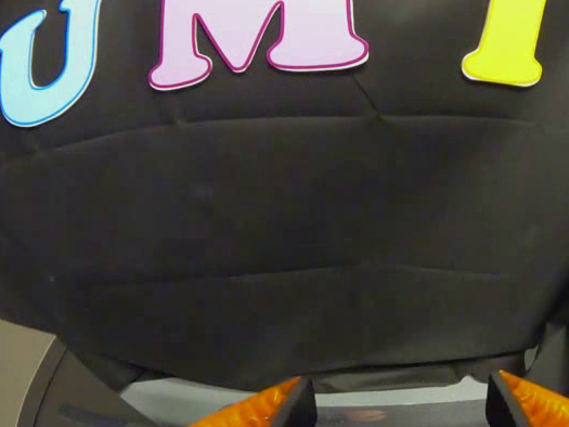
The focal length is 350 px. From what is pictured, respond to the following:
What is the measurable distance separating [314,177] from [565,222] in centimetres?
52.9

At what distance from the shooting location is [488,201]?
22.54 inches

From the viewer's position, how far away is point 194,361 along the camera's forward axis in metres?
0.885

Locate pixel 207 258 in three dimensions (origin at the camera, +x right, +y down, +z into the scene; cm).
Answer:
(-15.8, 9.7, 69.9)

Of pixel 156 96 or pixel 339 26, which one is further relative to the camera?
pixel 156 96

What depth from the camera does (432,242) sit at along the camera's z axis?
63.0cm

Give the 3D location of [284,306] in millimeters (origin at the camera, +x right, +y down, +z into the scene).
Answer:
(-7, 225, 747)

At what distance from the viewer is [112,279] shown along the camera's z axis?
2.482ft

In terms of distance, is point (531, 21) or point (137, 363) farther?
point (137, 363)

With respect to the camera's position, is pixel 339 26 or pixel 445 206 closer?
pixel 339 26

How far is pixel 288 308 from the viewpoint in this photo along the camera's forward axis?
0.750 m

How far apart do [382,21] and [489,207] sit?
1.405ft

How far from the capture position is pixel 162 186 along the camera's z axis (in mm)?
631

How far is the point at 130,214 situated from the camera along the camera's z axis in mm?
666

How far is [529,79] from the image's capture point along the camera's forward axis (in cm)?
44.9

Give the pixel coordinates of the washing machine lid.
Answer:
(385,425)

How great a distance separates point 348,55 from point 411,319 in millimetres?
640

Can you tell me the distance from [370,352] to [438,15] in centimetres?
84.7
